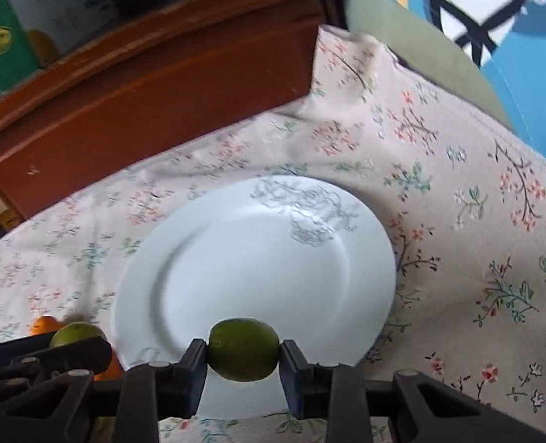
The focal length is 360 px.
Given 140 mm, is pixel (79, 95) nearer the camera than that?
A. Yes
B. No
B
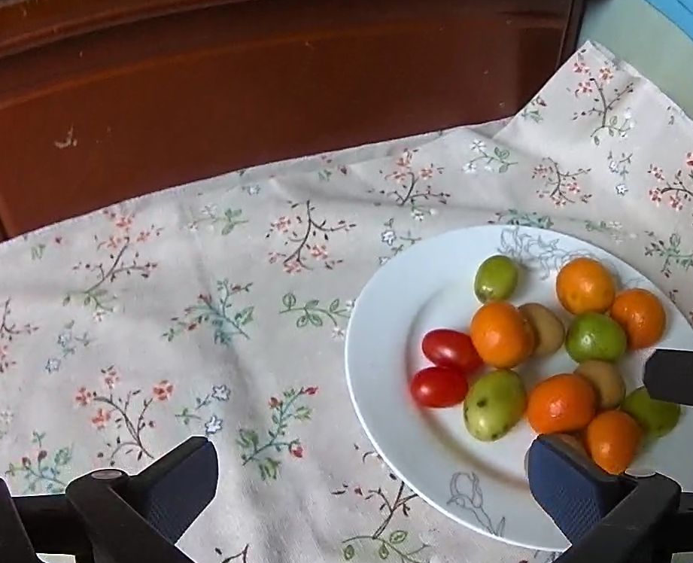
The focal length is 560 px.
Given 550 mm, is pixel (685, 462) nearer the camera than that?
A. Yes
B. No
A
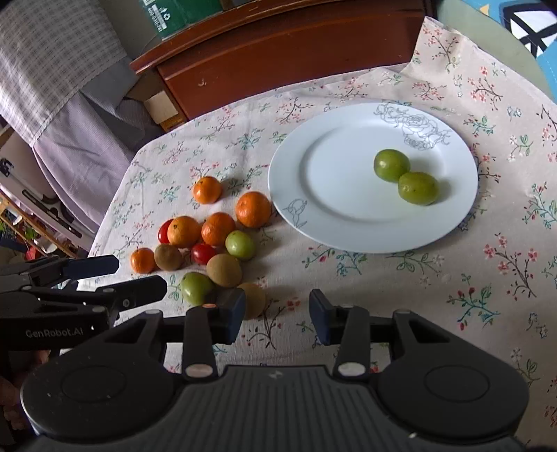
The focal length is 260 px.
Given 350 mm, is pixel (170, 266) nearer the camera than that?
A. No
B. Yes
B
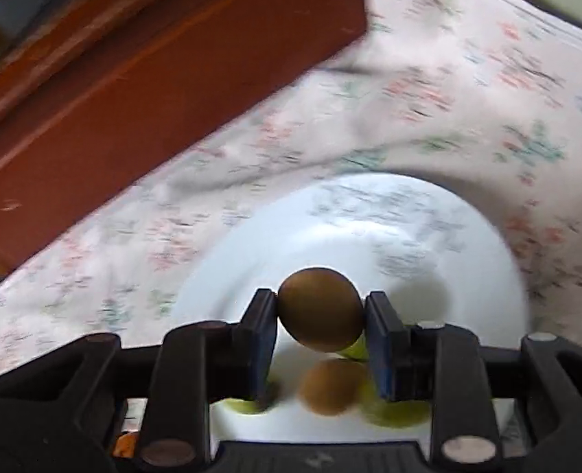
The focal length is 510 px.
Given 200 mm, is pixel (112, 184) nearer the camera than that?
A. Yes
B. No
B
